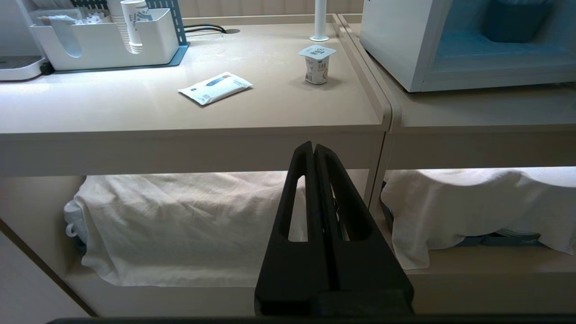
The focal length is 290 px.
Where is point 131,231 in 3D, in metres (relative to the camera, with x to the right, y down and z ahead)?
(-0.441, 0.187, 0.822)

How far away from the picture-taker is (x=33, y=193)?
72.6 cm

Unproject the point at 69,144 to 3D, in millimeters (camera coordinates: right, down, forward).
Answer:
(-379, -37, 506)

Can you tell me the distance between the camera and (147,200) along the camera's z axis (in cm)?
81.3

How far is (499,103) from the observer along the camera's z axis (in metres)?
0.534

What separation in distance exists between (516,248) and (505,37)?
0.605 m

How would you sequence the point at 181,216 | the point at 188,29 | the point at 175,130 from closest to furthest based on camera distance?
the point at 175,130 < the point at 181,216 < the point at 188,29

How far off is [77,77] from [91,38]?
95 mm

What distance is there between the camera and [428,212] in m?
0.780

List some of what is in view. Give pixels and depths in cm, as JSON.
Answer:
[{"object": "bench", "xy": [135, 112], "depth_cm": 53.8}, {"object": "cup", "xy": [317, 65], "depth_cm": 58.9}]

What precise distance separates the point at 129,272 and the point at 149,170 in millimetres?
450

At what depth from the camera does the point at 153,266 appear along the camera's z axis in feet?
2.755

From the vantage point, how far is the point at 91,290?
85.5 centimetres

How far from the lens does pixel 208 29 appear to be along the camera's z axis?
97.3cm

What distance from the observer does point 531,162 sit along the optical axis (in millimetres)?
538

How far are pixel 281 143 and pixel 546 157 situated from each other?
486mm

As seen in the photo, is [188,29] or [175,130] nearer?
[175,130]

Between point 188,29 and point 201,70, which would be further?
point 188,29
